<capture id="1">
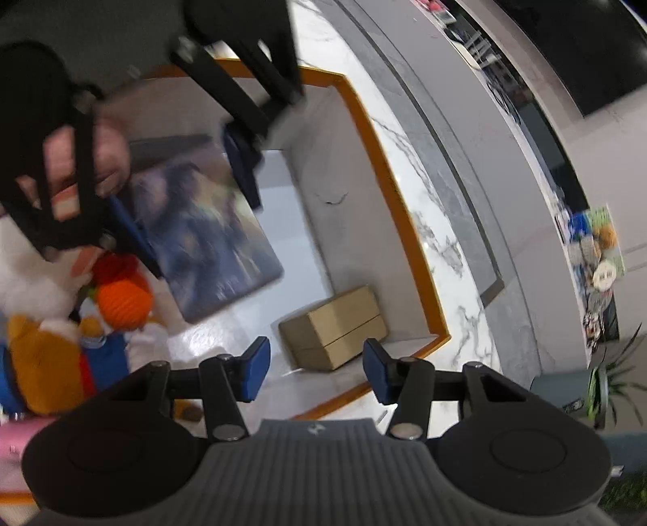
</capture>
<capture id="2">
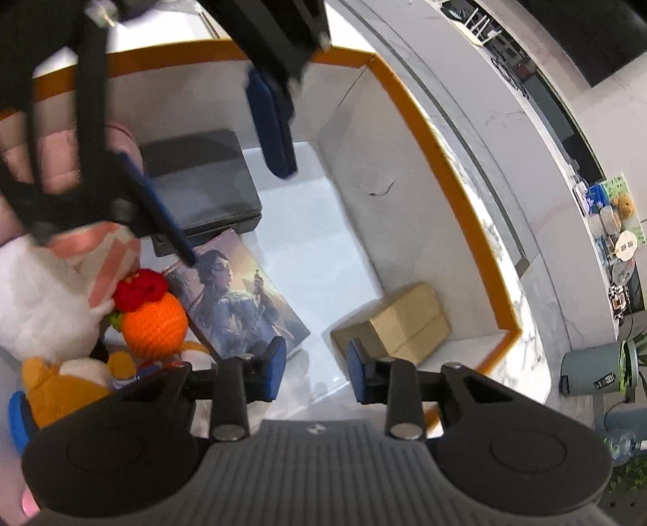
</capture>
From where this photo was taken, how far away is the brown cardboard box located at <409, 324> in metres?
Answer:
roughly 0.198 metres
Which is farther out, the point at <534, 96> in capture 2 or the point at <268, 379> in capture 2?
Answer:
the point at <534, 96> in capture 2
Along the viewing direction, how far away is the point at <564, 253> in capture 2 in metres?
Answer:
roughly 1.102 metres
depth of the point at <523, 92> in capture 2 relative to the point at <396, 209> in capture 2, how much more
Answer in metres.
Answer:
roughly 0.870 metres
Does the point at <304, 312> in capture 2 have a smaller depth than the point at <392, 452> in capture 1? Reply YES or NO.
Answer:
NO
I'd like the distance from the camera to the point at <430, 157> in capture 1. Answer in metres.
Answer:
roughly 1.150 metres
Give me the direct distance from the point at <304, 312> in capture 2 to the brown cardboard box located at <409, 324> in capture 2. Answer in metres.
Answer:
roughly 0.078 metres
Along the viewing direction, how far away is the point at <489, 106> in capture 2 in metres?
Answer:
roughly 1.116 metres
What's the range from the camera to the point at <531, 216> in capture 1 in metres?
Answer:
roughly 1.161 metres
